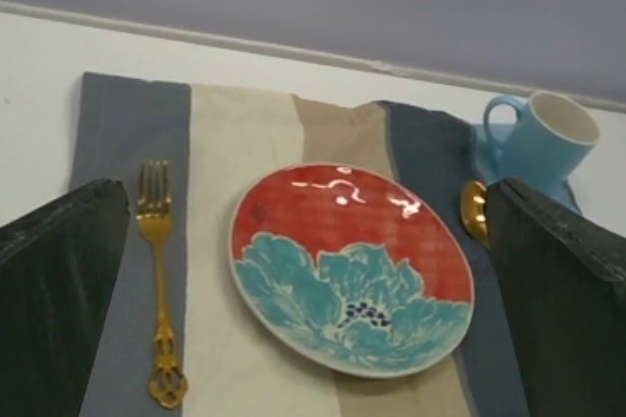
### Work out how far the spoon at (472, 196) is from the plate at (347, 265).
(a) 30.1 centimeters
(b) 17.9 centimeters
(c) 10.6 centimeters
b

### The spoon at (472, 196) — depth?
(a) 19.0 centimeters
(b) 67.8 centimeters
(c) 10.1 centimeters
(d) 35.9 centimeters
b

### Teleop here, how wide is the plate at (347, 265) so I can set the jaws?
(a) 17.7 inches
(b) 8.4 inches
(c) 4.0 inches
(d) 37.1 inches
b

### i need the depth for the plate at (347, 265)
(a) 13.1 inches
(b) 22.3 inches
b

